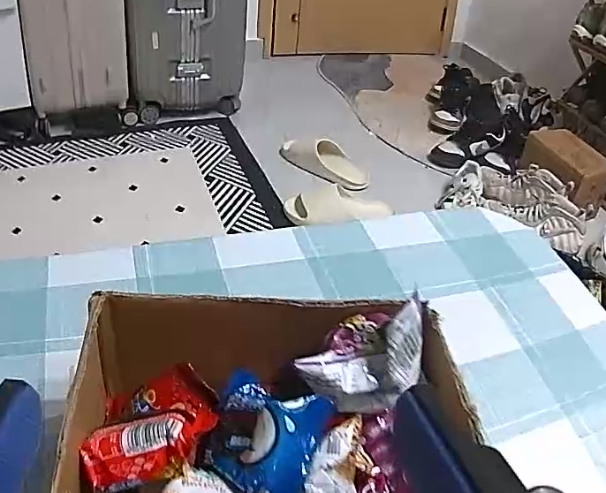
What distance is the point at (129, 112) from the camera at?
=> 7 ft
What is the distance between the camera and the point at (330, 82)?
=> 9 ft
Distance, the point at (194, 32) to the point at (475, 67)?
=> 7 ft
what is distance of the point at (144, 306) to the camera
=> 1 ft
